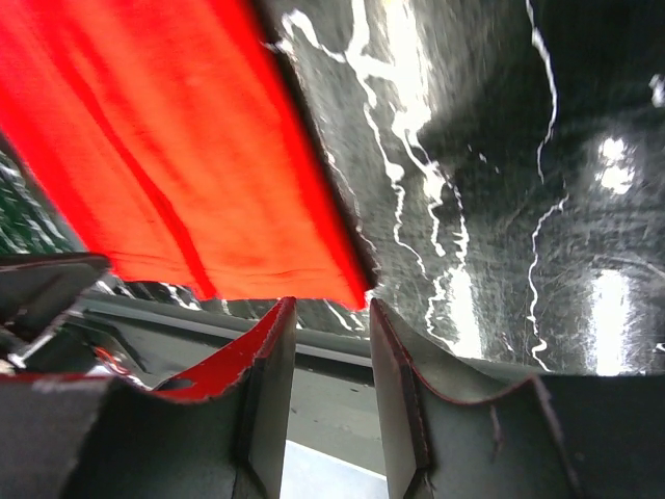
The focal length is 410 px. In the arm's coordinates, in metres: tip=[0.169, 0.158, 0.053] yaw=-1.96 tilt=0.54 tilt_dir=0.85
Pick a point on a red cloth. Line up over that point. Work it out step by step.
Red cloth: at (149, 113)
Going straight down, the gripper lands at: (382, 241)
Error right in the image ≈ -0.119 m
Error up in the image ≈ 0.039 m
Image right, in the arm's axes = (cos(yaw), sin(yaw)) = (cos(-1.96), sin(-1.96)) = (-0.379, -0.925)
Image up, in the arm's axes = (-sin(yaw), cos(yaw)) = (0.925, -0.379)
Move = error right * image right + error up * image up = -0.119 * (-0.379, -0.925) + 0.039 * (0.925, -0.379) = (0.081, 0.095) m
New position = tip + move = (0.169, 0.158) + (0.081, 0.095) = (0.250, 0.253) m
Length of the move = sqrt(0.081^2 + 0.095^2) = 0.125 m
Lined up before moving (within 0.02 m)? 0.125 >= 0.02, so no
